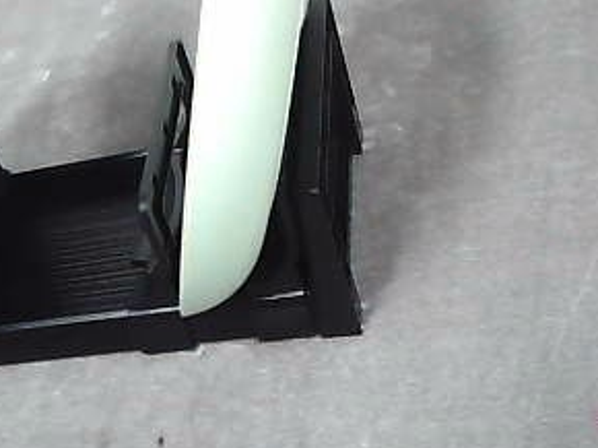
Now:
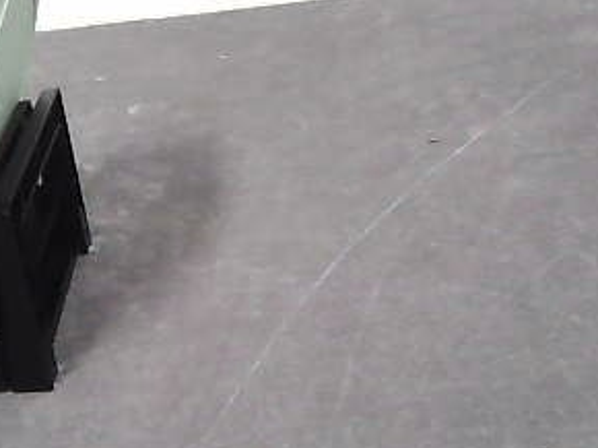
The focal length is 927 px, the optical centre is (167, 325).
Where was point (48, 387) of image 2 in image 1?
[356, 331]
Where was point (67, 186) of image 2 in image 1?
[344, 104]
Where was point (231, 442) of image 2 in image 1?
[568, 396]
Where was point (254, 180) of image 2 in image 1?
[538, 31]
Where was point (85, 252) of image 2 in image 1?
[359, 152]
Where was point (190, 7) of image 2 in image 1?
out of view
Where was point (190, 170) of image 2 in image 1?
[458, 22]
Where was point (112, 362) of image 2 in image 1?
[418, 296]
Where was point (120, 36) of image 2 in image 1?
out of view
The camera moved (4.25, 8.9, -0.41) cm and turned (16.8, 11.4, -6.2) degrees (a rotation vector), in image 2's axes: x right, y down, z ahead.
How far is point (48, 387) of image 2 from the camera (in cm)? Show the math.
In image 1: (356, 331)
Lens distortion: small
With the camera's turn undone = (356, 331) rotated by (-16.8, -11.4, 6.2) degrees = (156, 620)
Disparity in y = 620 - 387 = 233 px
Pixels from centre = 620 - 325 = 295 px
Depth = (focal length × move down - pixels from centre × move ahead) / disparity = (927 × 8.9 - 295 × (-0.41)) / 233 = (8250.3 - (-120.95)) / 233 = 8371.25 / 233 = 35.9 cm
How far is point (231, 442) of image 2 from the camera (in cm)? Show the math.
In image 1: (568, 396)
Lens distortion: small
With the camera's turn undone = (568, 396) rotated by (-16.8, -11.4, 6.2) degrees = (359, 705)
Disparity in y = 705 - 442 = 263 px
Pixels from centre = 705 - 325 = 380 px
Depth = (focal length × move down - pixels from centre × move ahead) / disparity = (927 × 8.9 - 380 × (-0.41)) / 263 = (8250.3 - (-155.8)) / 263 = 8406.1 / 263 = 32.0 cm
